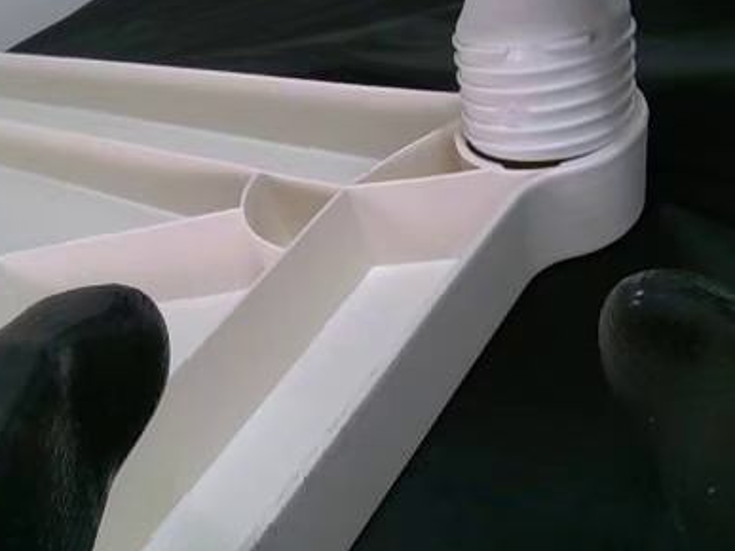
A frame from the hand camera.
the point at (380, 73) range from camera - 0.322 m
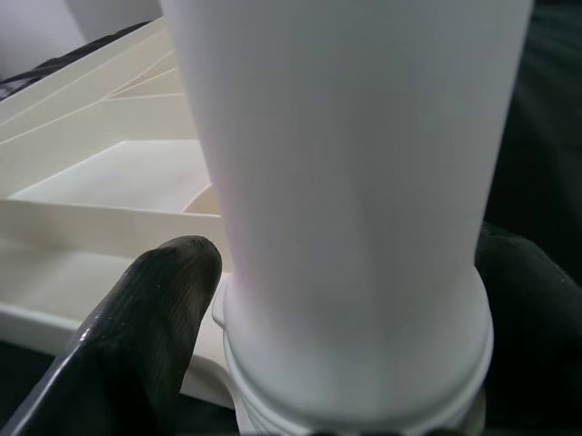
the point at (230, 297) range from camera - 0.071 m
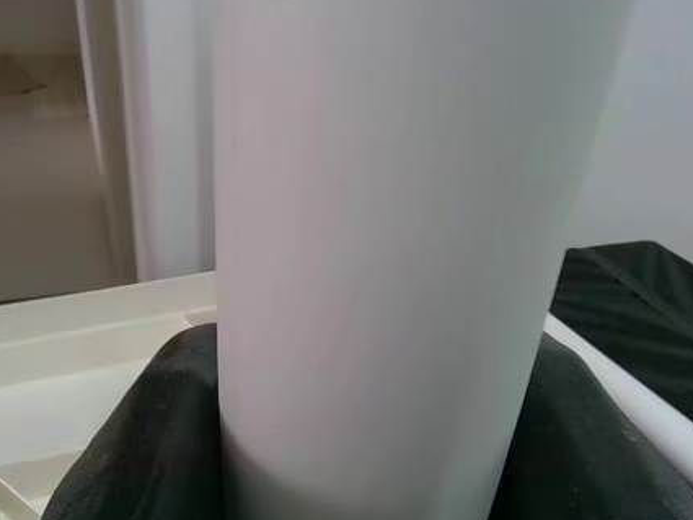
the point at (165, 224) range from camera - 0.520 m
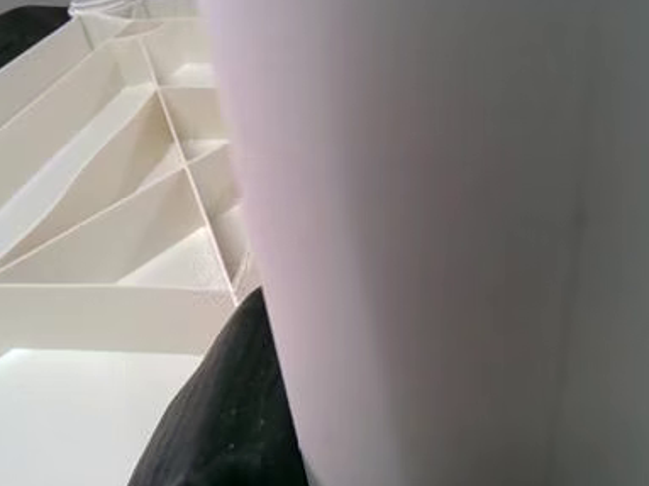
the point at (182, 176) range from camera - 0.292 m
